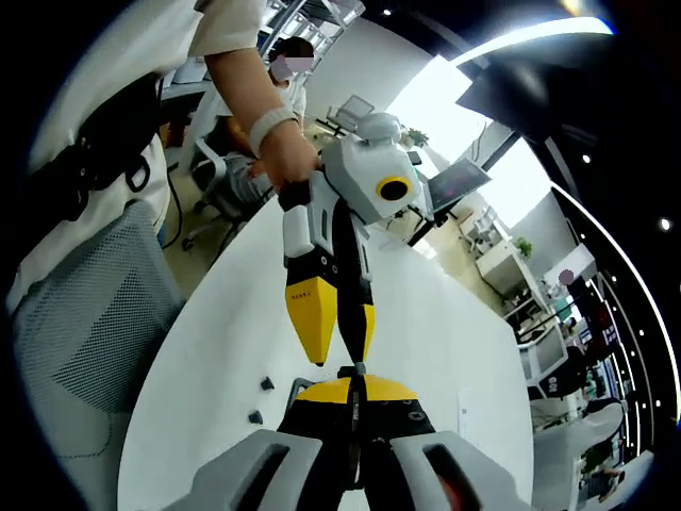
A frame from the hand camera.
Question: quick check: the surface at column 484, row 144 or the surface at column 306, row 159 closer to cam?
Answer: The surface at column 306, row 159

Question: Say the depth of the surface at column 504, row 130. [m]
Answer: Approx. 2.96 m

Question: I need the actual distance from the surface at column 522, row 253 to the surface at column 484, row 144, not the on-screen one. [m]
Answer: Approx. 2.29 m

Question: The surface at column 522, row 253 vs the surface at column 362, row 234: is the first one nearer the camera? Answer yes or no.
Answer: No

